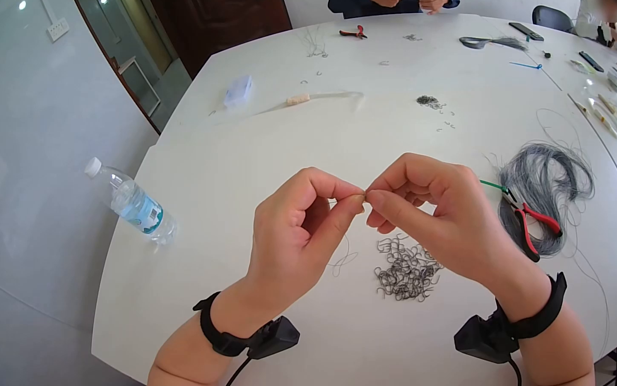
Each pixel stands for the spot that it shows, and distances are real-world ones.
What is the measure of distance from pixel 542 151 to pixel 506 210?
177 millimetres

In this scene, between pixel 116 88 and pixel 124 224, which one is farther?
pixel 116 88

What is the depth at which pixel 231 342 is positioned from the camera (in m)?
0.215

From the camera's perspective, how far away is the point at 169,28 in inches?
56.52

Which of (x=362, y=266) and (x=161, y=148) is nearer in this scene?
(x=362, y=266)

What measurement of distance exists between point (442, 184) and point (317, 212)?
101 millimetres

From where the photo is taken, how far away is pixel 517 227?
0.290 m

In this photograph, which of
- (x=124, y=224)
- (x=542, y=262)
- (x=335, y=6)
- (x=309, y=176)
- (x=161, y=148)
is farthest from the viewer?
(x=335, y=6)

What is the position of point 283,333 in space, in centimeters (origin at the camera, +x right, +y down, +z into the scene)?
(-2.8, 14.7, 24.5)

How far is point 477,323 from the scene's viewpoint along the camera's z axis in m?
0.171

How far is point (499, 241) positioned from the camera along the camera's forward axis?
139 millimetres

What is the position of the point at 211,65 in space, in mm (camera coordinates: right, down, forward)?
(-374, -483, 866)

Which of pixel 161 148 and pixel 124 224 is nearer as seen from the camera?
pixel 124 224

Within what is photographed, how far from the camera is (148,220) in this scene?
0.383 m

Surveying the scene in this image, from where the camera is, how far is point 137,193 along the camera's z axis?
1.167 ft

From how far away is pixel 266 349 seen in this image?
24.8cm

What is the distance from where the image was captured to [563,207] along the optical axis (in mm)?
274

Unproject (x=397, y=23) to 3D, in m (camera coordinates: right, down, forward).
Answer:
(0.308, -0.614, 0.761)

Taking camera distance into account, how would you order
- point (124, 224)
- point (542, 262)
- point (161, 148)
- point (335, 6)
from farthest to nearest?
point (335, 6)
point (161, 148)
point (124, 224)
point (542, 262)

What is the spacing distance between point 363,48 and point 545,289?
2.423 feet

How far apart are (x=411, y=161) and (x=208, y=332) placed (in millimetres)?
238

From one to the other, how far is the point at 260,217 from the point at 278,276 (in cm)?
4.5

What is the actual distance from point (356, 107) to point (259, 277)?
424mm
